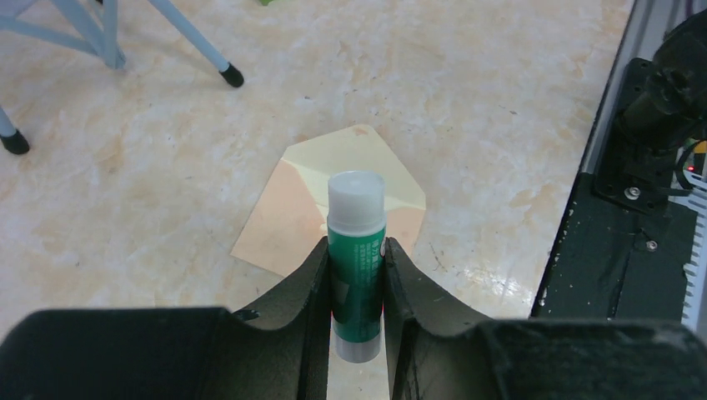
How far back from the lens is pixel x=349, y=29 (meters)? 0.457
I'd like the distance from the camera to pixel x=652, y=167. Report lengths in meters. 0.367
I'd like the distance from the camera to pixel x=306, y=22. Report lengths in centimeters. 46.2
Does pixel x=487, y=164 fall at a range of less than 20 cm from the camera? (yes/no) No
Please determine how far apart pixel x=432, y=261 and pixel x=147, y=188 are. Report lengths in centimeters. 30.0
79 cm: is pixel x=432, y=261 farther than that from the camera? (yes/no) No
